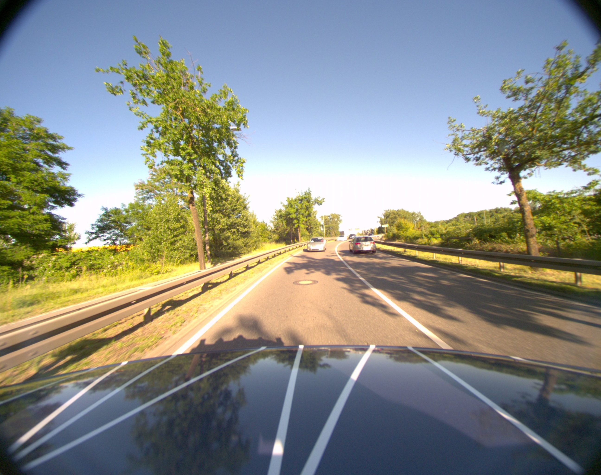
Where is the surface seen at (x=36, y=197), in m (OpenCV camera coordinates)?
(-13.44, -2.15, 10.69)

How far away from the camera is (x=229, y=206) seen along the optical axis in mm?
19526

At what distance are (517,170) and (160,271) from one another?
50.3ft

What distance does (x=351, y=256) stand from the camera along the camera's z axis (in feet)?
55.0

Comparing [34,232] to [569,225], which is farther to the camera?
[34,232]

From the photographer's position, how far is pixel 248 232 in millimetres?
22242

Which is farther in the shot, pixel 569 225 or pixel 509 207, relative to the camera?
pixel 509 207

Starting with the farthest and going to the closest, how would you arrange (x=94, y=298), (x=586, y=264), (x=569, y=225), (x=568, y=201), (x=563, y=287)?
(x=568, y=201) > (x=569, y=225) > (x=586, y=264) > (x=94, y=298) > (x=563, y=287)

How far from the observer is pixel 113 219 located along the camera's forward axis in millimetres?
18523

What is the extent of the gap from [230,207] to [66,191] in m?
10.1

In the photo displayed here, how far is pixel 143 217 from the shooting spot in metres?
19.4

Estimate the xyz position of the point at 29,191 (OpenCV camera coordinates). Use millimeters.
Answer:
(-13985, -2478, 10858)

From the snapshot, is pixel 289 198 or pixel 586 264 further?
pixel 289 198

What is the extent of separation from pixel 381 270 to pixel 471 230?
42.0ft

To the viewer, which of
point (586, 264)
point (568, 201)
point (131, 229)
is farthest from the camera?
point (131, 229)

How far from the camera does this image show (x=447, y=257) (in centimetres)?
931

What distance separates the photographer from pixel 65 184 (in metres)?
12.6

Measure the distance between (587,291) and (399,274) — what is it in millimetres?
4632

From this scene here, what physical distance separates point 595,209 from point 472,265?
7.81m

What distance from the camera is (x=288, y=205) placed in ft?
100

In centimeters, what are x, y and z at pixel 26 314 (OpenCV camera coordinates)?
(-718, 194, 551)

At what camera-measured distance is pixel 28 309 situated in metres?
5.74

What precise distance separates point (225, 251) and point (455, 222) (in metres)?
20.5
